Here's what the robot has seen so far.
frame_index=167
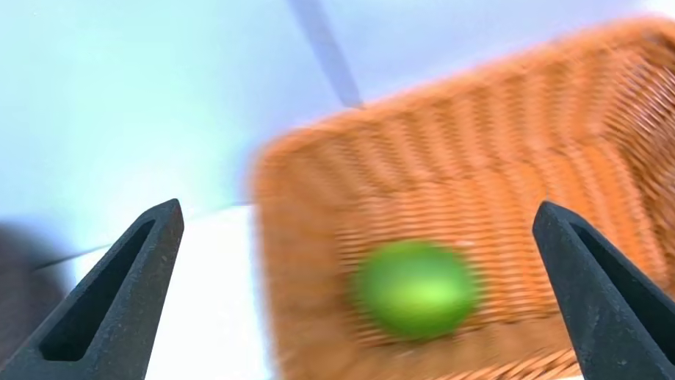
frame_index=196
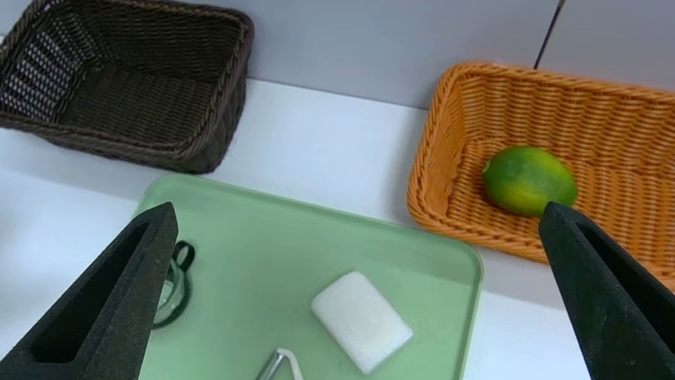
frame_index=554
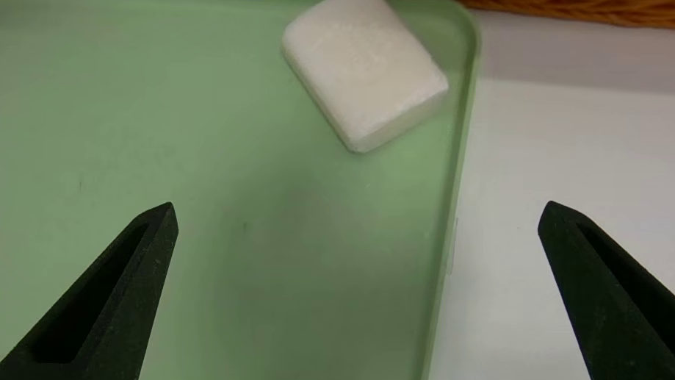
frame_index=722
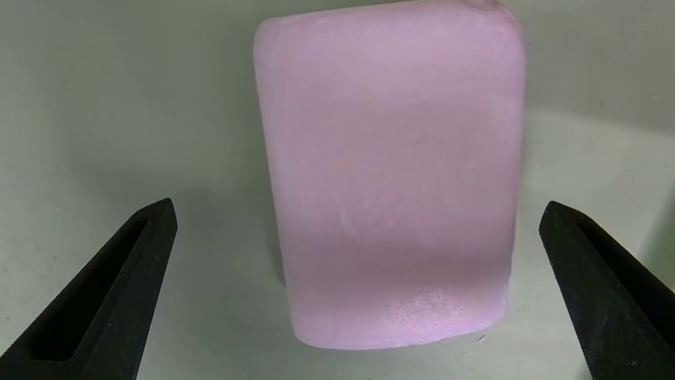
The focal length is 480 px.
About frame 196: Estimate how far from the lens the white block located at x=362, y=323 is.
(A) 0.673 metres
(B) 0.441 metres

B

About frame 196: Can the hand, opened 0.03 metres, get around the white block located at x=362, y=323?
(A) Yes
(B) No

B

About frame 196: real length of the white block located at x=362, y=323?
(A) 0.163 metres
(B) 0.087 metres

B

